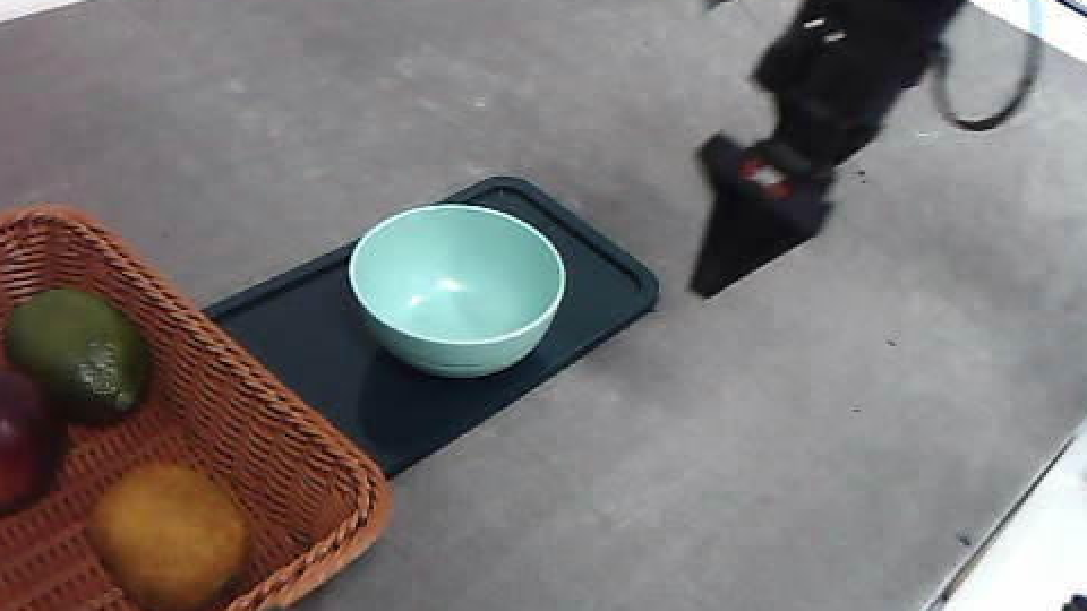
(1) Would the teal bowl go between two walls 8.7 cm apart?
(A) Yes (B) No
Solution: (B) No
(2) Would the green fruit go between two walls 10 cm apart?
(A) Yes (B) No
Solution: (A) Yes
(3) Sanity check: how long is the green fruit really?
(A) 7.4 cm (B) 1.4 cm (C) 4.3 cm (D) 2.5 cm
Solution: (A) 7.4 cm
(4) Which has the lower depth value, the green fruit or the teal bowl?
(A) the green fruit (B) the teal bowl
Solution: (A) the green fruit
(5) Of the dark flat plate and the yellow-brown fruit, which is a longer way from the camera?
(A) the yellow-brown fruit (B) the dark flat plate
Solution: (B) the dark flat plate
